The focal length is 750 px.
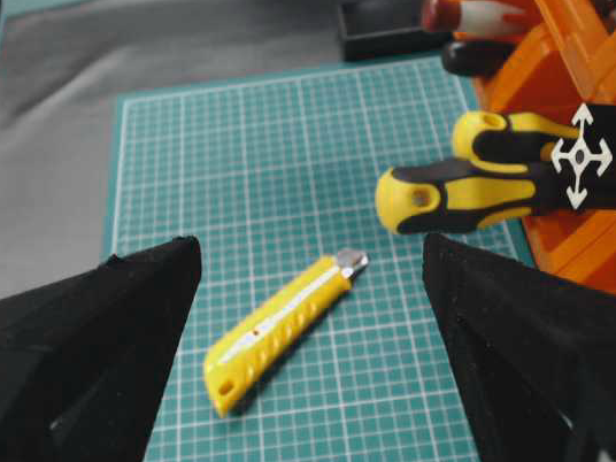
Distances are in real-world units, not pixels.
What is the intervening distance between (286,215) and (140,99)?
18.1 cm

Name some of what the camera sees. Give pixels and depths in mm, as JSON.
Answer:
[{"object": "cutter", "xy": [284, 325], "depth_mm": 461}]

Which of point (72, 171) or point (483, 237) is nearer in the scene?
point (483, 237)

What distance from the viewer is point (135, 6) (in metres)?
0.692

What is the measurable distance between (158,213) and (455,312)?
42.8cm

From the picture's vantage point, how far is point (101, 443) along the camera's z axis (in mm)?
115

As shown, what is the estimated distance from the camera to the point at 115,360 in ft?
0.303

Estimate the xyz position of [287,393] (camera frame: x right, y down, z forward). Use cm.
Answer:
(-1.2, 9.8, 45.0)

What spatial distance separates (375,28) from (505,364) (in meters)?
0.523

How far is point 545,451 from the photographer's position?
11.9 centimetres

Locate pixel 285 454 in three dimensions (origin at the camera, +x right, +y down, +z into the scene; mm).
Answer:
(-13, 128, 429)

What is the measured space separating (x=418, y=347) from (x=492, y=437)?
0.343 meters

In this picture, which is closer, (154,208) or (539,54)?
(539,54)

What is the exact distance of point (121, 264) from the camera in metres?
0.118

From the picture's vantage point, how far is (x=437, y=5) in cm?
38.7

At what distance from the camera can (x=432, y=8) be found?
38.8 cm

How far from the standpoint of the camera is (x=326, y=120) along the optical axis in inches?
22.90

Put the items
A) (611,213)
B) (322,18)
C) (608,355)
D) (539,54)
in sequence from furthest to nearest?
(322,18), (539,54), (611,213), (608,355)
